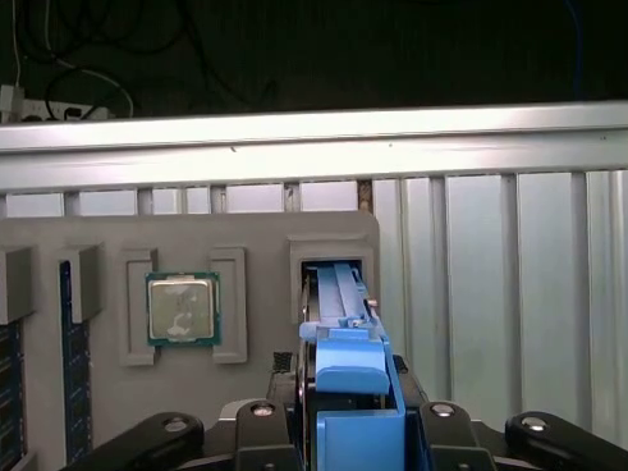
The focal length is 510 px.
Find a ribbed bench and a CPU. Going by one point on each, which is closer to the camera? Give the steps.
Ribbed bench: pixel (548, 288), depth: about 28.1 cm
CPU: pixel (182, 309), depth: about 25.5 cm
Depths: 25.5 < 28.1
Closer: CPU
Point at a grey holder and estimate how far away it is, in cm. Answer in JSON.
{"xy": [253, 237], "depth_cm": 26.7}
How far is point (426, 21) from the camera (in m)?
1.102
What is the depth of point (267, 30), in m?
1.092
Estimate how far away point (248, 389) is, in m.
0.269
